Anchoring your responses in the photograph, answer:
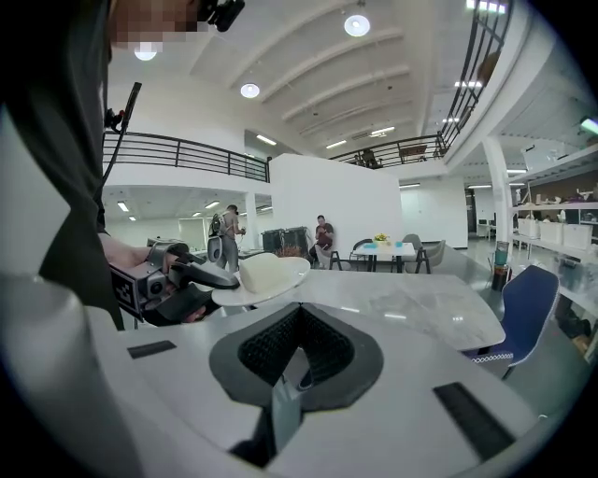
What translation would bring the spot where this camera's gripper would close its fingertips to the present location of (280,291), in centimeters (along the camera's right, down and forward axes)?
(-2.0, 2.3, 6.8)

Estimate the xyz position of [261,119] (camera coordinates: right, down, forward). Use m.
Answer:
(-1.665, -4.717, 4.793)

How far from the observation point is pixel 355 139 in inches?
259.64

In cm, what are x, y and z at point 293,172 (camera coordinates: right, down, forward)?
(-24.3, -199.4, 435.3)

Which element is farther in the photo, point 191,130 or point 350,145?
point 350,145

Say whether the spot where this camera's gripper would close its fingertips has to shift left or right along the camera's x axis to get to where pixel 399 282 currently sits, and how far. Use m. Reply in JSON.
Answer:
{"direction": "right", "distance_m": 0.585}

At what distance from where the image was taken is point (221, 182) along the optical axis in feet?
11.829

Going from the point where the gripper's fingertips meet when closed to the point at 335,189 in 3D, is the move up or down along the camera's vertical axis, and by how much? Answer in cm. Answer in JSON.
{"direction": "up", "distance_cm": 122.1}

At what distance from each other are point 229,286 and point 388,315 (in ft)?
1.906

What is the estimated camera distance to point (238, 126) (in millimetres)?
4071

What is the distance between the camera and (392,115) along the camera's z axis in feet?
15.372

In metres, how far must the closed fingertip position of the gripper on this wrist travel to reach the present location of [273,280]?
0.091

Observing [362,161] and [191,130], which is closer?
[191,130]

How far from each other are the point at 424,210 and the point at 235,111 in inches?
304.73

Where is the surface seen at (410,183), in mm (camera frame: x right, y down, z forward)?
(3982, -1831, 4226)

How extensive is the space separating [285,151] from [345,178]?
4603mm

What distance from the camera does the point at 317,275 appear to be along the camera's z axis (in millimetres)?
1032

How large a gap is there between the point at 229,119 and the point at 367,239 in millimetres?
5778

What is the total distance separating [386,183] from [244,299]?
11.986 ft

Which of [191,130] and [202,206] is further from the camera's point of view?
[202,206]

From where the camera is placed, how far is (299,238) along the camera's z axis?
12.313 feet

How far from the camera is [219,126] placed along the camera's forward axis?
350.8 cm

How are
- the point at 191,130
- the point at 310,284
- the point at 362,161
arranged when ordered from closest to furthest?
the point at 310,284
the point at 191,130
the point at 362,161

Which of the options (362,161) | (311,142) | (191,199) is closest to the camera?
(191,199)

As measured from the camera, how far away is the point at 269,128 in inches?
203.06

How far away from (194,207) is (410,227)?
8.624m

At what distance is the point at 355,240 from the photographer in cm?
340.6
